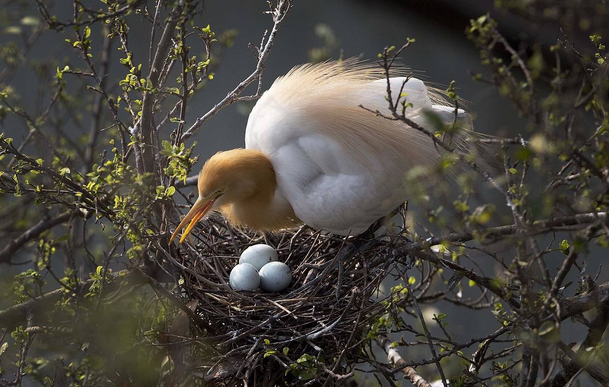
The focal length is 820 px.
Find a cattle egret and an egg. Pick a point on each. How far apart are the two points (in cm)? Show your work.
Cattle egret: at (320, 153), depth ≈ 85.7 cm
Egg: at (258, 255), depth ≈ 93.3 cm
Difference in the image plane ≈ 13.3 cm
Depth difference = 93.3 - 85.7 = 7.6 cm
Total distance = √(difference in the image plane² + depth difference²) = √(13.3² + 7.6²) = 15.3 cm
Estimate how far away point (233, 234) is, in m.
1.02
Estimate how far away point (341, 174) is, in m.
0.85
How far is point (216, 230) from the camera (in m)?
1.02
